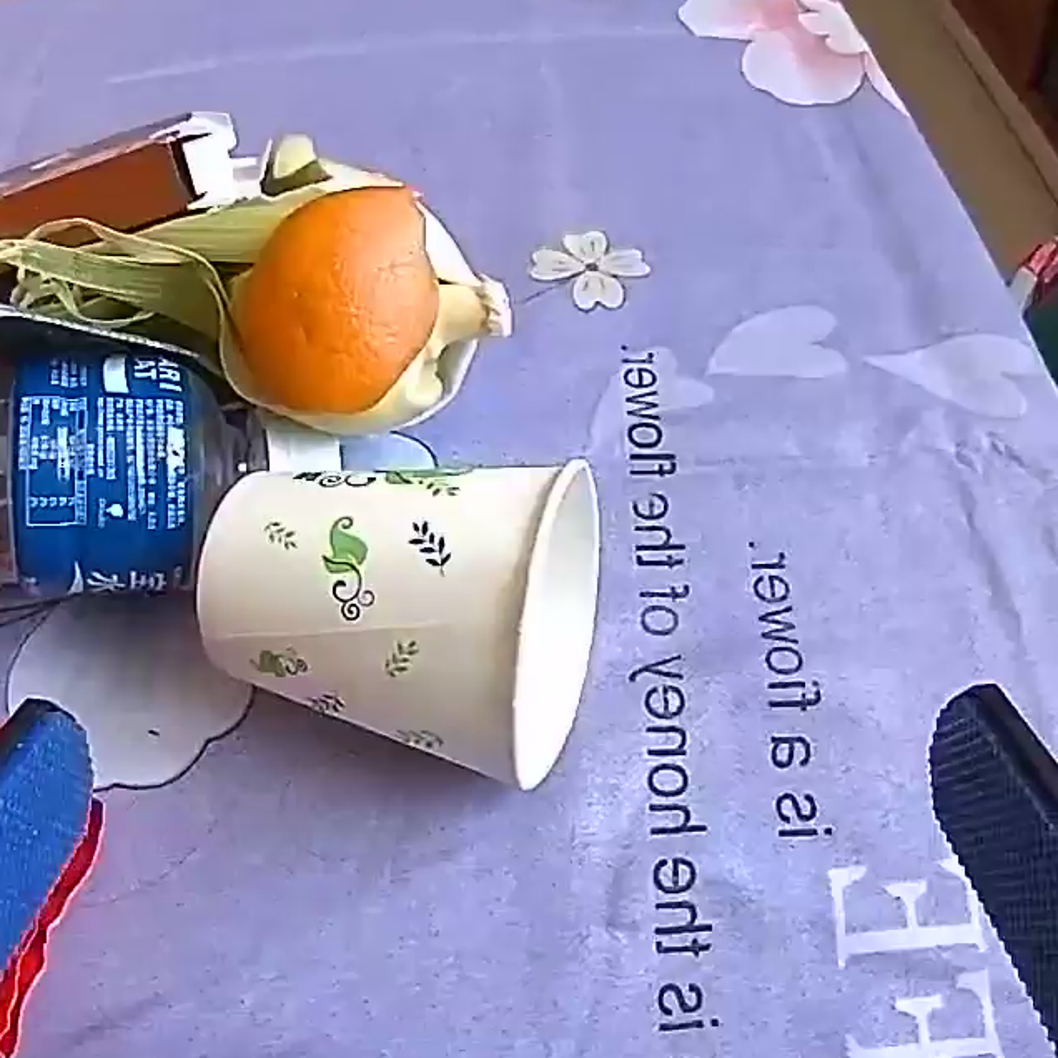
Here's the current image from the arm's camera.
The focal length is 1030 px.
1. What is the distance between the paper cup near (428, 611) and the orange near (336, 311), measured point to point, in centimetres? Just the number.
7.8
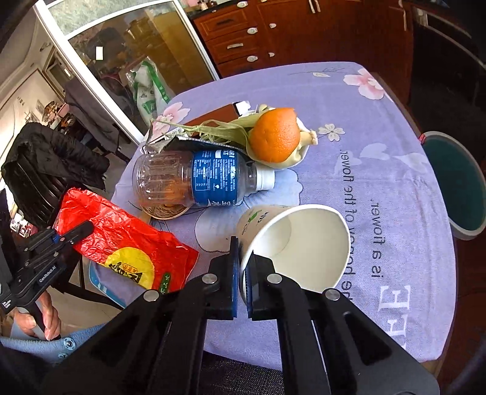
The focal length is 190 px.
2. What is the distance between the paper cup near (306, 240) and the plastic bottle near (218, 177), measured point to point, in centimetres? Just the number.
10.2
